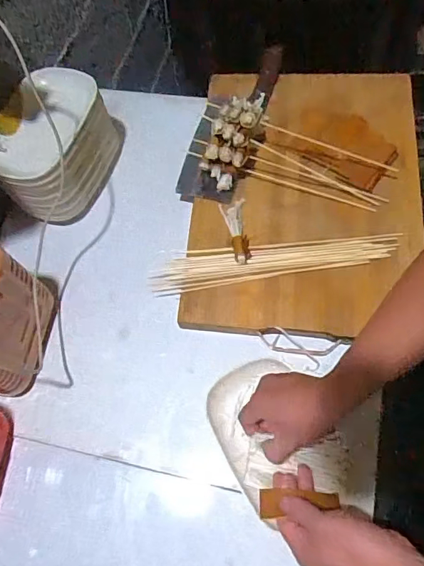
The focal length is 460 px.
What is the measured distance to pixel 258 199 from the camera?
0.68m

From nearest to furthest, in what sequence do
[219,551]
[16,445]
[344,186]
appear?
[219,551] → [16,445] → [344,186]

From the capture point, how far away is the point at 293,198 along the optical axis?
2.204 ft

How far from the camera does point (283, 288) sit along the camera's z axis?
0.61 meters

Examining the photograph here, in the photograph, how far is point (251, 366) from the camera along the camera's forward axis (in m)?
0.58

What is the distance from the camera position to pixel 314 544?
0.42 meters

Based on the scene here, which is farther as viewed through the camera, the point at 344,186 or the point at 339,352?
the point at 344,186

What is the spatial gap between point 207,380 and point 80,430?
17.6 cm

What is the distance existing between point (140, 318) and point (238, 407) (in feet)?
0.60

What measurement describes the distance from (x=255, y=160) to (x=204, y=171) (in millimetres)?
77

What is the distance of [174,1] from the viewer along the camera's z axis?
109.1 centimetres

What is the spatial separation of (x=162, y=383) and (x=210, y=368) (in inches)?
2.60

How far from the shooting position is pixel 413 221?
2.080ft

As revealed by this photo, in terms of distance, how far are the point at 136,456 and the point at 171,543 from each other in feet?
0.35

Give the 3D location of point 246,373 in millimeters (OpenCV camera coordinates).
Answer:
(43, 114, 580)

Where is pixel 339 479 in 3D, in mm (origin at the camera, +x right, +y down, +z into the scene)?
(145, 223, 527)

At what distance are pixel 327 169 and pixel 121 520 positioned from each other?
543 millimetres

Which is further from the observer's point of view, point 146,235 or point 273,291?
point 146,235

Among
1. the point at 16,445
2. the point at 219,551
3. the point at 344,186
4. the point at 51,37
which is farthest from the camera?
the point at 51,37

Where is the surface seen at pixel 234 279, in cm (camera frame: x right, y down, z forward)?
(3.0, -0.4, 62.1)

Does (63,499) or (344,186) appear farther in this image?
(344,186)

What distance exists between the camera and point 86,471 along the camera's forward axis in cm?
57.1

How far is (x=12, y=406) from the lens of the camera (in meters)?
0.61
